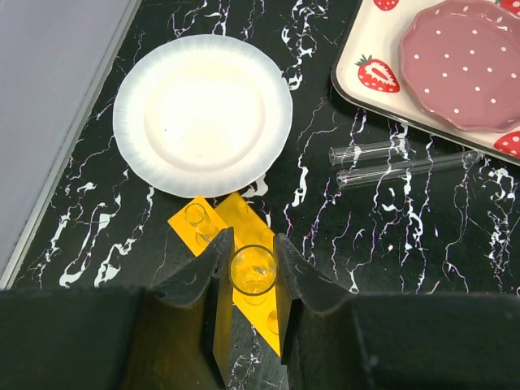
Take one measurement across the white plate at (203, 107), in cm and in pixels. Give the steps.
Actual size ≈ 20.5 cm
Edges: (114, 116), (291, 116)
Apparent size = 291 - 114 = 177 px
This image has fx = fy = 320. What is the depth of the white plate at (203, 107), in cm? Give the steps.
Distance = focal length * actual size / apparent size = 320 * 20.5 / 177 = 37.1 cm
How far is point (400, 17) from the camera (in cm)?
44.1
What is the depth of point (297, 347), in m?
0.07
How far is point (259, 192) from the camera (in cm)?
38.3
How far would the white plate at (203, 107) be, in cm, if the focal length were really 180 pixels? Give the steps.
Distance = focal length * actual size / apparent size = 180 * 20.5 / 177 = 20.8 cm
